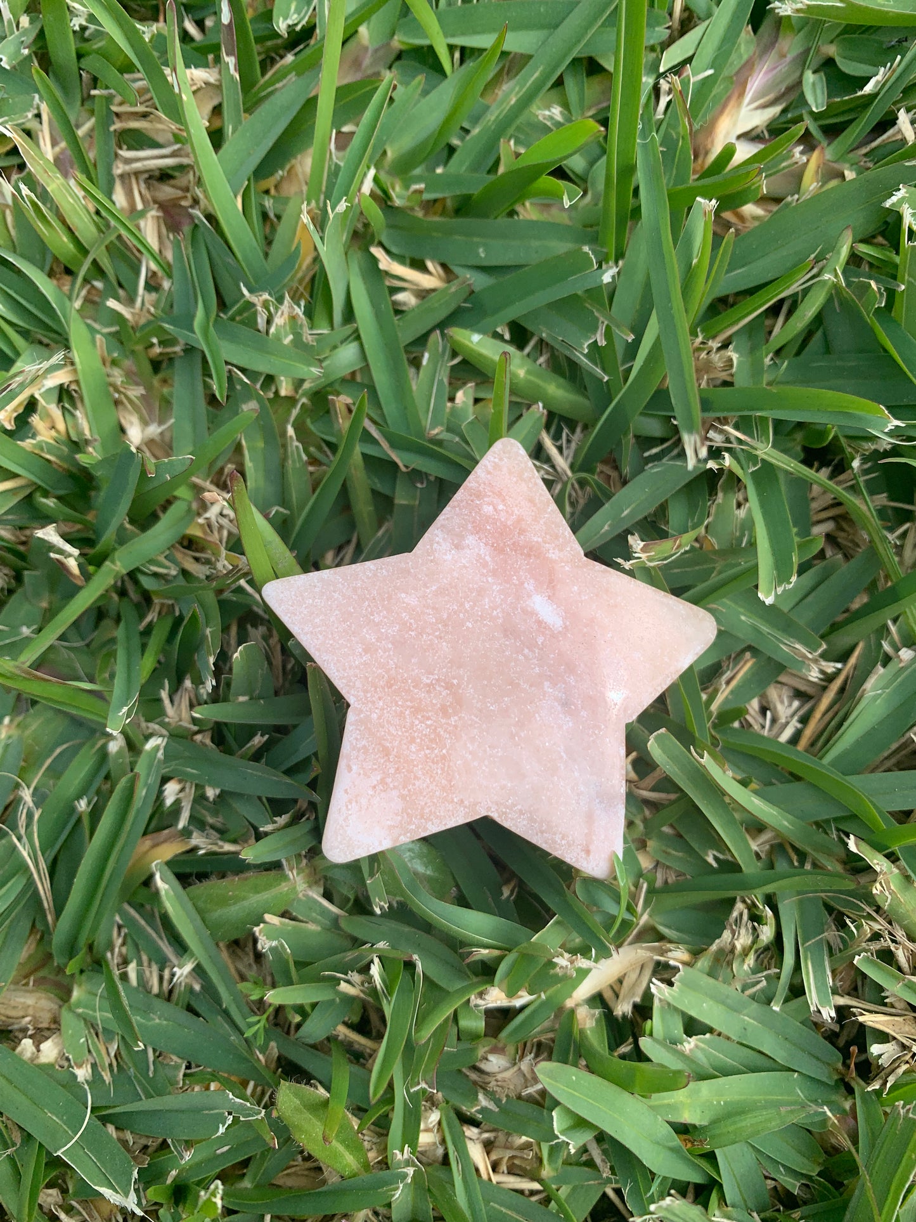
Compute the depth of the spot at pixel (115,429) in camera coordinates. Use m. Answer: Around 0.226 m.
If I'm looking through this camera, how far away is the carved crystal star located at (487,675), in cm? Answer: Looks like 19.5 cm.
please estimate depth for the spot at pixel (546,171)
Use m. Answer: The depth is 0.224 m.
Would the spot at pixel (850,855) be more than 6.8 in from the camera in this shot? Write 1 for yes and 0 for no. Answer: 1
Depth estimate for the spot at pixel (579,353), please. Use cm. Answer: It's 23.3 cm away.
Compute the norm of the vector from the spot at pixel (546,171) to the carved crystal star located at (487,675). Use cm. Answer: I'd say 9.7 cm.
